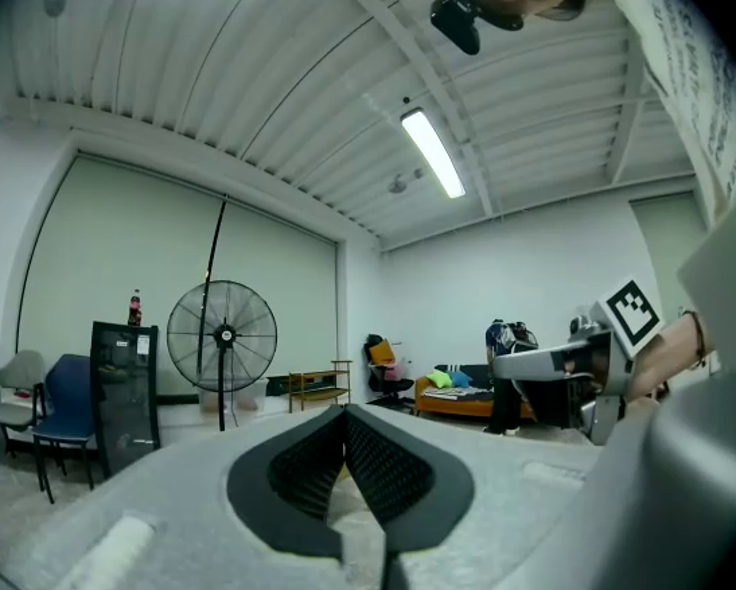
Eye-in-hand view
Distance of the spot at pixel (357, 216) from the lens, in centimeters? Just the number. 306.9
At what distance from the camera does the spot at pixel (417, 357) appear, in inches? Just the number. 121.9
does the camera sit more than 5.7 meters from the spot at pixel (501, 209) no
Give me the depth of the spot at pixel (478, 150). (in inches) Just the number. 71.9
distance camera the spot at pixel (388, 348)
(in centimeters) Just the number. 300.1
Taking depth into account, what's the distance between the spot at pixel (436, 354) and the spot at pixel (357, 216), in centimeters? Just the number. 243.7
